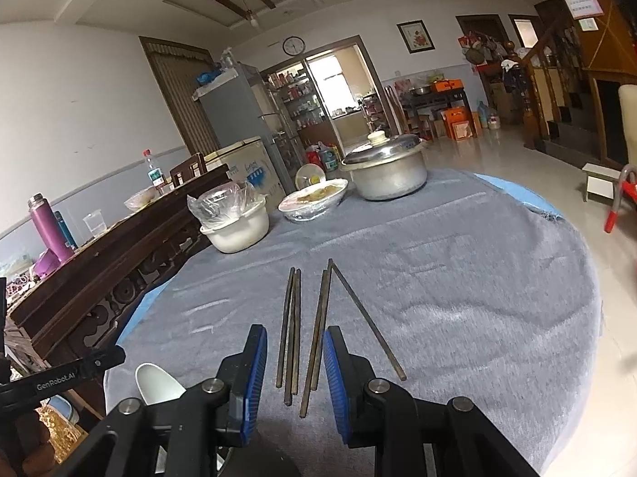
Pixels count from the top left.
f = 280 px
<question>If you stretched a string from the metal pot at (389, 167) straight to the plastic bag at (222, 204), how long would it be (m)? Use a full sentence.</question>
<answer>As the crow flies, the metal pot at (389, 167) to the plastic bag at (222, 204) is 0.383 m.</answer>
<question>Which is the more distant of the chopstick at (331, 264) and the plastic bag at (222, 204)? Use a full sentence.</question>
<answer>Measured from the camera, the farther of the chopstick at (331, 264) and the plastic bag at (222, 204) is the plastic bag.</answer>
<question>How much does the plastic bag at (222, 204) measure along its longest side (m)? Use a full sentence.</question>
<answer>The length of the plastic bag at (222, 204) is about 0.165 m.</answer>
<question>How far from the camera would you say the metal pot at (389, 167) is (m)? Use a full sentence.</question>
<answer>The image puts the metal pot at (389, 167) at a depth of 0.539 m.</answer>
